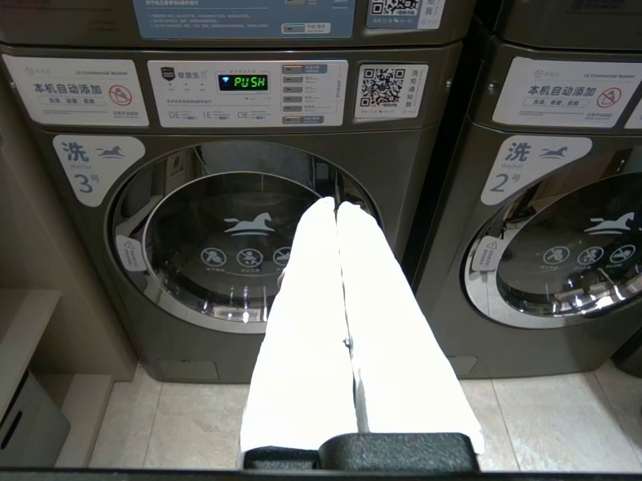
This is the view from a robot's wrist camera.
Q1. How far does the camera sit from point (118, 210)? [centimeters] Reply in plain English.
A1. Seen from the camera, point (118, 210) lies at a depth of 79.7 centimeters.

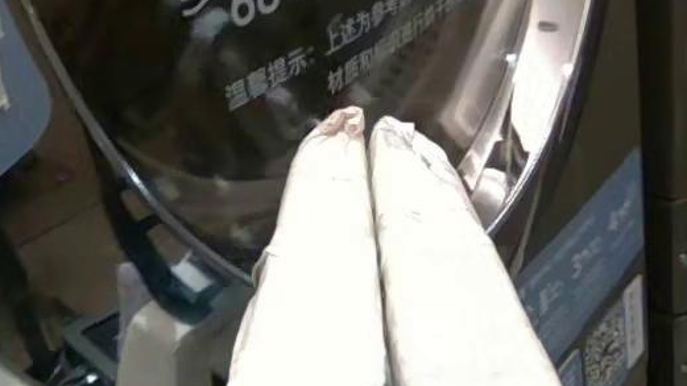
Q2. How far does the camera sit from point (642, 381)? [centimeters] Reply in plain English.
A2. Seen from the camera, point (642, 381) lies at a depth of 79.7 centimeters.

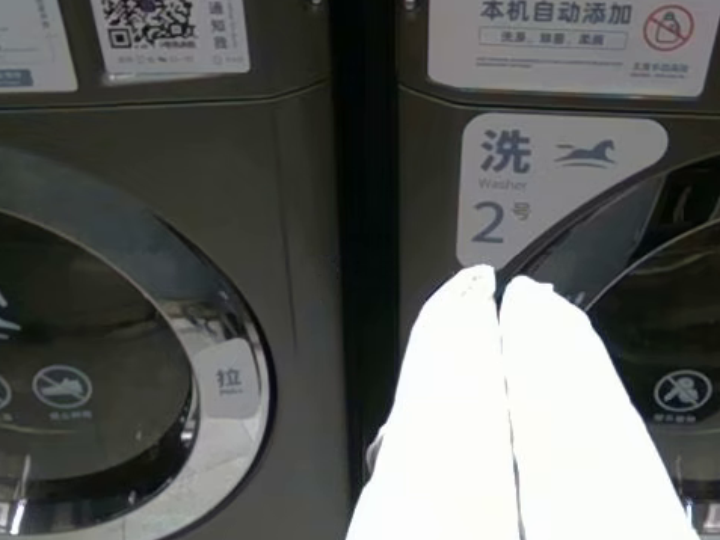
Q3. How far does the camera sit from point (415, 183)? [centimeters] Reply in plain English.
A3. Seen from the camera, point (415, 183) lies at a depth of 79.8 centimeters.

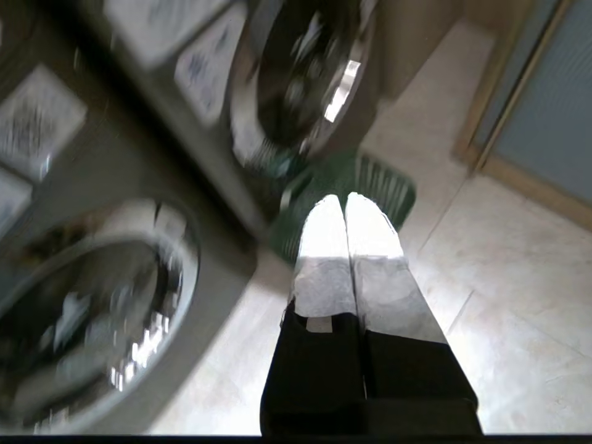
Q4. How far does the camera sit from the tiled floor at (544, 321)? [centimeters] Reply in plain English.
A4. Seen from the camera, the tiled floor at (544, 321) lies at a depth of 122.6 centimeters.

